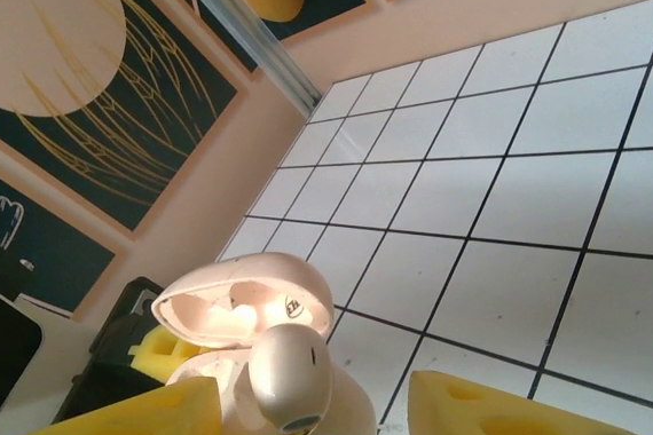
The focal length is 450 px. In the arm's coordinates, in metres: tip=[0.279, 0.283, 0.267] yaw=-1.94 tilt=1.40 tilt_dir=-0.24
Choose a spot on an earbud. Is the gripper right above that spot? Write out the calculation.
Earbud: pixel (291, 369)
Spot straight below the gripper: (312, 398)
Offset right in the image ≈ 0.007 m, after correcting for the viewing angle (in raw pixels, the point is left of the landing spot)
Offset up in the image ≈ -0.004 m
Image right, in the arm's axes = (cos(yaw), sin(yaw)) = (cos(-1.94), sin(-1.94)) = (-0.361, -0.933)
Image up, in the arm's axes = (-sin(yaw), cos(yaw)) = (0.933, -0.361)
Move = offset right × image right + offset up × image up = 0.007 × (-0.361, -0.933) + (-0.004) × (0.933, -0.361) = (-0.006, -0.005) m
Target = tip + move = (0.279, 0.283) + (-0.006, -0.005) = (0.273, 0.278) m
Distance to move = √((-0.006)² + (-0.005)²) = 0.008 m
Lined up (within 0.02 m)? 0.008 < 0.02, so yes
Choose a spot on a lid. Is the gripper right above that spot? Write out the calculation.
Lid: pixel (219, 306)
Spot straight below the gripper: (312, 398)
Offset right in the image ≈ -0.019 m
Offset up in the image ≈ 0.026 m
Image right, in the arm's axes = (cos(yaw), sin(yaw)) = (cos(-1.94), sin(-1.94)) = (-0.361, -0.933)
Image up, in the arm's axes = (-sin(yaw), cos(yaw)) = (0.933, -0.361)
Move = offset right × image right + offset up × image up = -0.019 × (-0.361, -0.933) + 0.026 × (0.933, -0.361) = (0.031, 0.008) m
Target = tip + move = (0.279, 0.283) + (0.031, 0.008) = (0.310, 0.291) m
Distance to move = √(0.031² + 0.008²) = 0.032 m
Lined up (within 0.02 m)? 0.032 ≥ 0.02, so no
